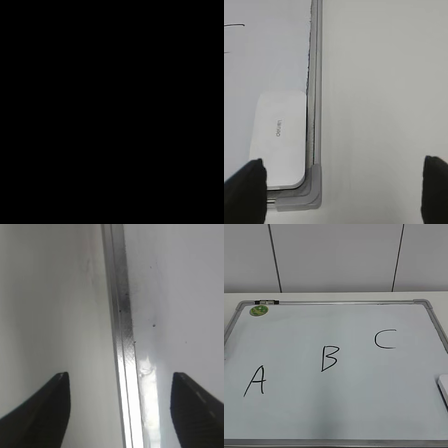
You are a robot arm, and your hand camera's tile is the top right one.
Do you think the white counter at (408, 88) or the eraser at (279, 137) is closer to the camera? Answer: That's the eraser.
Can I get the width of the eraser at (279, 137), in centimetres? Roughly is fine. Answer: 7 cm or so.
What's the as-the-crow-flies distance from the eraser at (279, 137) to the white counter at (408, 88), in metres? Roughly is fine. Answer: 0.19 m or so.
